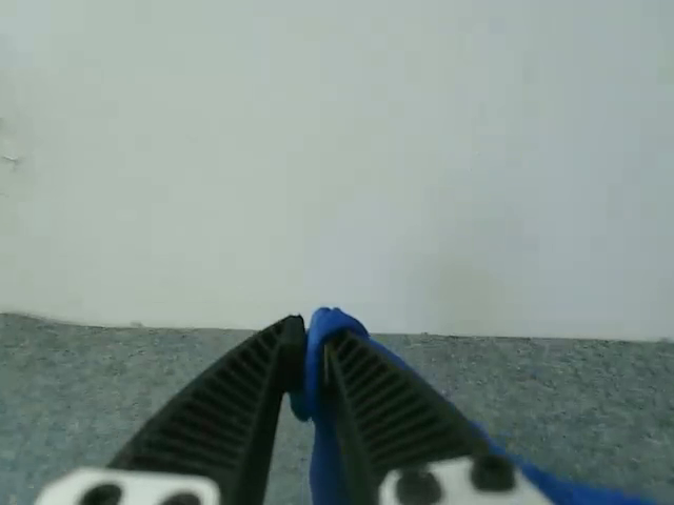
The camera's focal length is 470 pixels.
- How far is the spot at pixel (399, 120) from me, looking through this camera?
A. 34.6 cm
B. 61.7 cm
- A
- I'd like the distance from the camera to the spot at pixel (7, 410).
A. 89.6 cm
B. 19.6 cm
C. 191.4 cm
D. 41.9 cm
- D
- Distance of the pale wall at (337, 158) from the lens?
A. 20.2 cm
B. 36.7 cm
- B
- How far from the camera would you say the spot at pixel (200, 153) is?
A. 77.3 cm
B. 37.5 cm
- B
- What's the camera's distance to the spot at pixel (662, 258)?
A. 38.8 cm
B. 26.9 cm
C. 18.6 cm
D. 12.9 cm
- A
- Is the camera more than 70 cm away from the spot at pixel (340, 84)?
A. Yes
B. No
- B
- Is the spot at pixel (559, 473) further back in the scene than the spot at pixel (23, 325)?
A. No
B. Yes
- A
